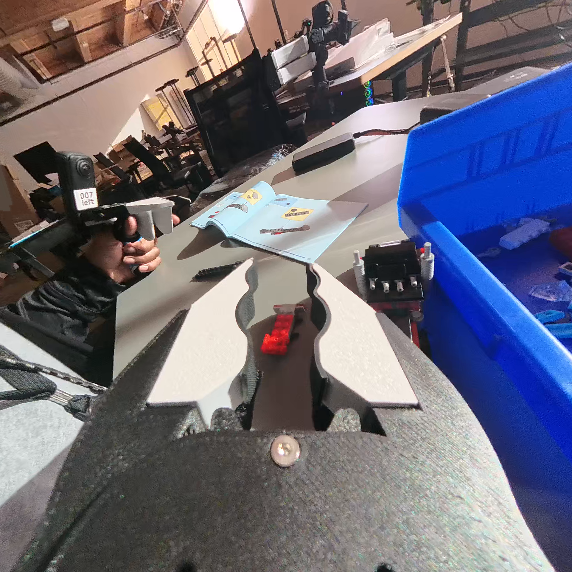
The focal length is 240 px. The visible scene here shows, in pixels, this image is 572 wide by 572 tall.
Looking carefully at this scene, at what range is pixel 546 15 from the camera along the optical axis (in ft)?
5.997

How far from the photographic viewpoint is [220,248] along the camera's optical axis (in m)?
0.400

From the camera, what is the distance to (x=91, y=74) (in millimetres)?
4873

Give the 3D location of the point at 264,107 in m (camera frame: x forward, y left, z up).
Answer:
(1.211, 0.110, 0.902)

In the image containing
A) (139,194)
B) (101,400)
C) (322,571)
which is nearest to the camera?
(322,571)

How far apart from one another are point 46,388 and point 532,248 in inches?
16.82

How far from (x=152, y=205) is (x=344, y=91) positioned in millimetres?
1205

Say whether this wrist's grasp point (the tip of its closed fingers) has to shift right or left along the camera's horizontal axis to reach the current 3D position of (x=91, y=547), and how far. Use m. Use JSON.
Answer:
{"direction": "left", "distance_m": 0.030}

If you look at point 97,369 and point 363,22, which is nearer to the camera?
point 97,369

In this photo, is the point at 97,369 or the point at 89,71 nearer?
the point at 97,369

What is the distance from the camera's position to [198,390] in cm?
6.6

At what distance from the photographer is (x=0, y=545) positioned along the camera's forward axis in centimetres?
15.3

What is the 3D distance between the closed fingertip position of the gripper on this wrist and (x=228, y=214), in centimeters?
30.1

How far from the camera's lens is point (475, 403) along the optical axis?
0.449 ft

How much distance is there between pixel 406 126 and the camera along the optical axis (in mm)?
459

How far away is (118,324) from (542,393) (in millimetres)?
431

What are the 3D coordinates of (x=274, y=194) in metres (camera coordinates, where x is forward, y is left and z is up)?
(0.449, 0.022, 0.171)

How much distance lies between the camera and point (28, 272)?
2.250 meters

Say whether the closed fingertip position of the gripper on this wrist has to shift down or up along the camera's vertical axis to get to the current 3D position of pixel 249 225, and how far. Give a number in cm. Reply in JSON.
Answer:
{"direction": "up", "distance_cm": 8.7}

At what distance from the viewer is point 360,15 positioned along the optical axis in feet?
10.649

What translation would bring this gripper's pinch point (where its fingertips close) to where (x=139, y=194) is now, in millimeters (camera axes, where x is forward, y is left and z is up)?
(1419, 960, 583)

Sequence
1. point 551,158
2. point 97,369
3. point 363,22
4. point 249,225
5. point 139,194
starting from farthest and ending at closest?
1. point 363,22
2. point 139,194
3. point 249,225
4. point 97,369
5. point 551,158

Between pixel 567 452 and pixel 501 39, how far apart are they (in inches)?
141.98

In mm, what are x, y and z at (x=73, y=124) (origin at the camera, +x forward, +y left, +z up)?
(4823, 4272, 3254)

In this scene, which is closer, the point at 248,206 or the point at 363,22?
the point at 248,206

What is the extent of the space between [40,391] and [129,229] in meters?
0.232

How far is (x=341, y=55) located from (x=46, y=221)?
2044 millimetres
